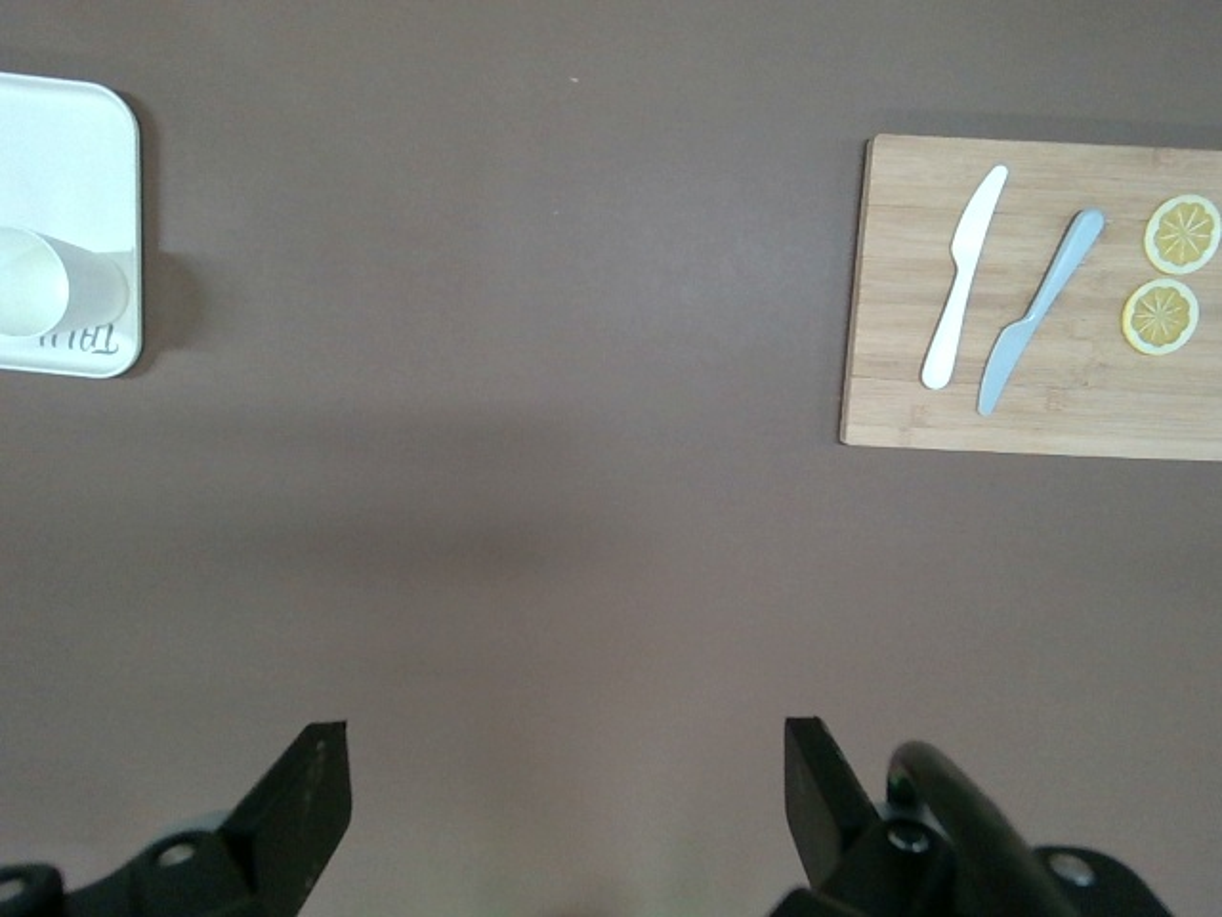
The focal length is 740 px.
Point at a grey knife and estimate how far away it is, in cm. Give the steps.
Position in the image: (1083, 230)
Opposite edges: (977, 403), (1095, 208)
Apparent size = sqrt((1095 - 977)^2 + (403 - 208)^2) = 228 px
Actual size ≈ 17.1 cm
Depth = focal length * actual size / apparent size = 740 * 17.1 / 228 = 55.5 cm
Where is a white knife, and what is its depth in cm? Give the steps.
Position in the image: (978, 214)
Opposite edges: (929, 386), (989, 173)
Apparent size = sqrt((989 - 929)^2 + (386 - 173)^2) = 221 px
Actual size ≈ 16.9 cm
Depth = focal length * actual size / apparent size = 740 * 16.9 / 221 = 56.6 cm
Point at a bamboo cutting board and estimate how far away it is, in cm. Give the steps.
Position in the image: (1083, 396)
Opposite edges: (1031, 451), (1046, 144)
Apparent size = sqrt((1046 - 1031)^2 + (451 - 144)^2) = 307 px
Actual size ≈ 24.0 cm
Depth = focal length * actual size / apparent size = 740 * 24.0 / 307 = 57.9 cm
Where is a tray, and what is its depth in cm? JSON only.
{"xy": [69, 151], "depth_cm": 56.0}
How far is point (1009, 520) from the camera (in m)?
0.62
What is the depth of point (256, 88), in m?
0.56
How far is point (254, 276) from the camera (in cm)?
58.5
